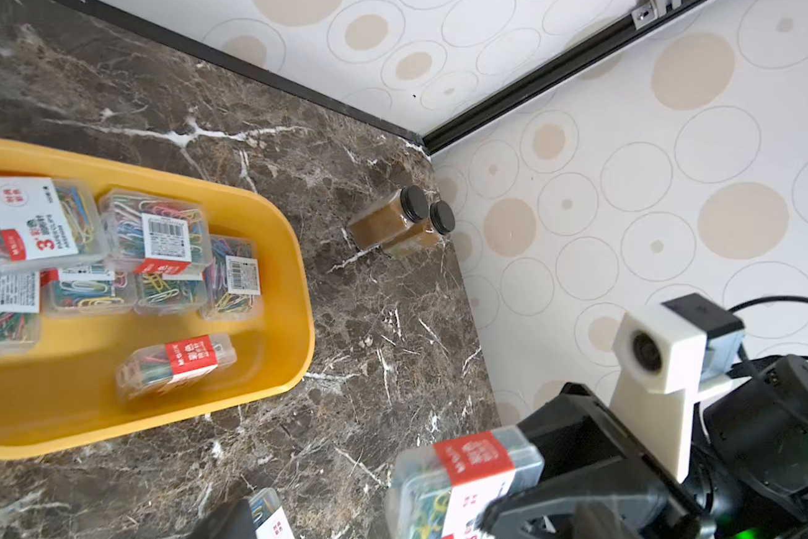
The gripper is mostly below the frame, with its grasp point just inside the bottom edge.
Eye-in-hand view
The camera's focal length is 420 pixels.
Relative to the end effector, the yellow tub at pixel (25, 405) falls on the left.
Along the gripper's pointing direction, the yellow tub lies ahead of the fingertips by 13.5cm.
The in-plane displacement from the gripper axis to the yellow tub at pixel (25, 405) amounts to 23.7cm to the left and 8.9cm down.
